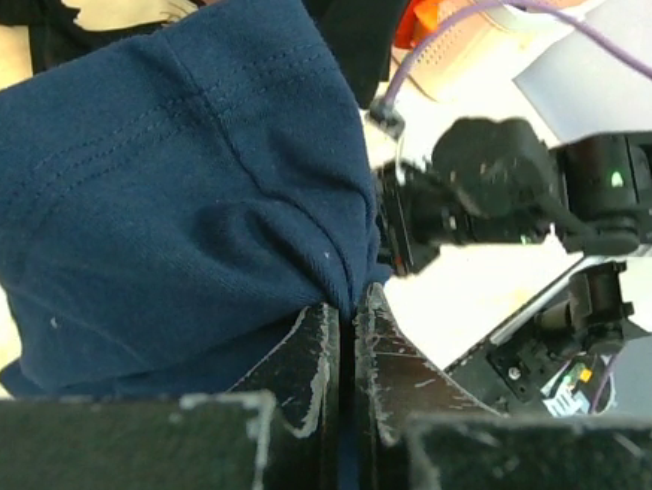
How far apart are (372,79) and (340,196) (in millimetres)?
284

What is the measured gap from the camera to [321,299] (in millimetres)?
131

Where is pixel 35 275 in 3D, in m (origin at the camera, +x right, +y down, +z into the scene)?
(-0.065, 0.007, 0.133)

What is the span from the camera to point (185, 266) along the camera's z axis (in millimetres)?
129

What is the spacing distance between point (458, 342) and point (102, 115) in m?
0.602

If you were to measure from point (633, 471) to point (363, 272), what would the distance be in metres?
0.108

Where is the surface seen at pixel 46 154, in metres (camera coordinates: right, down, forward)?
(-0.059, -0.019, 0.125)

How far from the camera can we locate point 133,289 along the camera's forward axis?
0.132m

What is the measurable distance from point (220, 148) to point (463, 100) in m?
0.759

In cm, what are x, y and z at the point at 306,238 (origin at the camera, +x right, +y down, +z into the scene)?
(-0.4, -0.2, 13.4)

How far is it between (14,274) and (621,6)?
0.878 meters

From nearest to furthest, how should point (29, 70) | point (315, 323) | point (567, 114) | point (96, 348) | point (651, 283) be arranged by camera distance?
point (315, 323)
point (96, 348)
point (651, 283)
point (29, 70)
point (567, 114)

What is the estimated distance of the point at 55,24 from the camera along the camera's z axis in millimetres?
607

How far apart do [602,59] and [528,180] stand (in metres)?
0.572

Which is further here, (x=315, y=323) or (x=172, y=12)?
(x=172, y=12)

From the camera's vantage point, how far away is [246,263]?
0.132 meters

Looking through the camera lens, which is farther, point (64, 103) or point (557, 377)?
point (557, 377)

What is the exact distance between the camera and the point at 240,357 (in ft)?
0.453

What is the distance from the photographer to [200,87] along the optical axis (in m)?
0.135

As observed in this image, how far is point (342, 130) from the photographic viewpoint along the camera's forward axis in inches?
5.56

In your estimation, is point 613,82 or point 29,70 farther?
point 613,82

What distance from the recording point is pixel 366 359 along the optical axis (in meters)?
0.095

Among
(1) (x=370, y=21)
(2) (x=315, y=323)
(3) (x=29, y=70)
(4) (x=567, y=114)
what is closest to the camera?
(2) (x=315, y=323)
